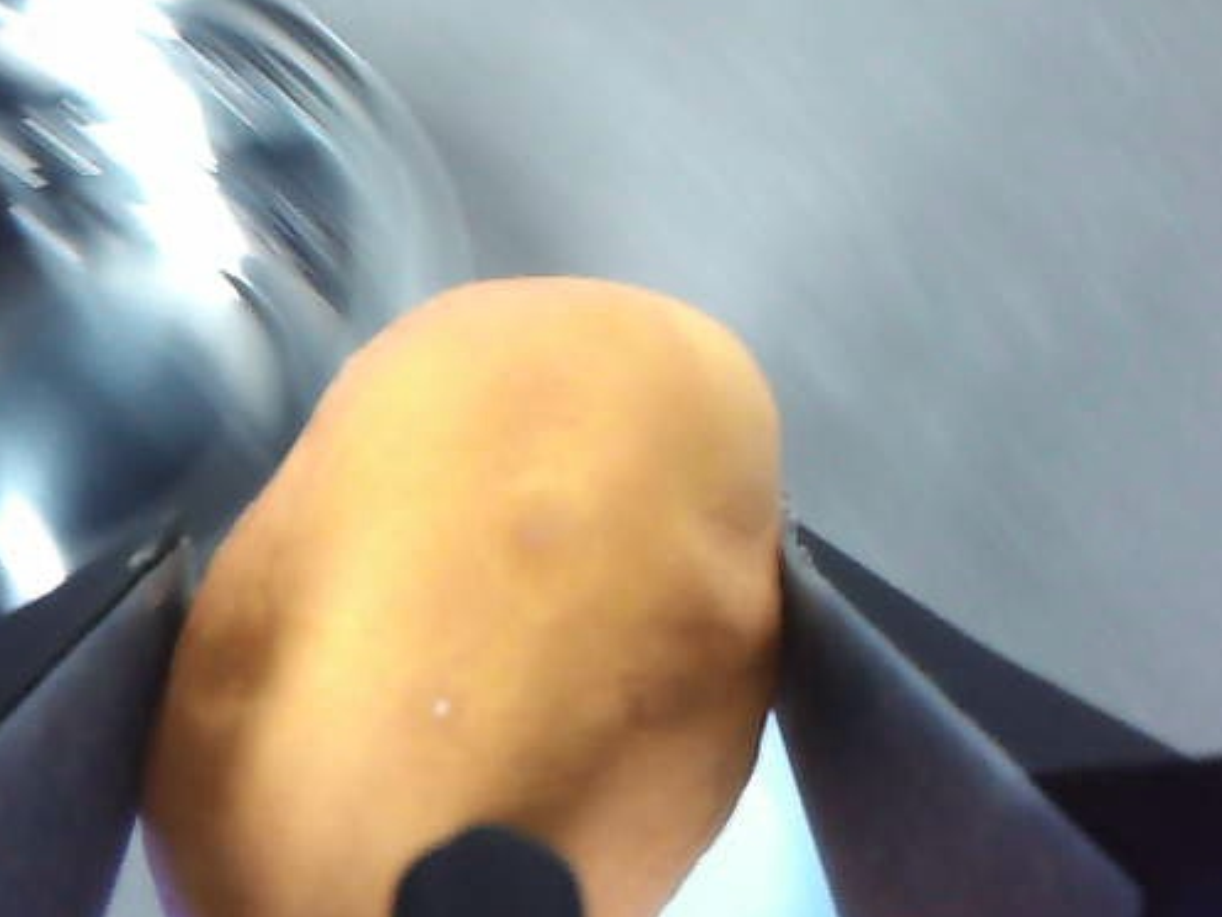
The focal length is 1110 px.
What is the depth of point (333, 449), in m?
0.105
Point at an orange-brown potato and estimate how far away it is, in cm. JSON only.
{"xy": [491, 605], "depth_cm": 9.0}
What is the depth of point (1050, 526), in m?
0.419
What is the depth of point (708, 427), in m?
0.109
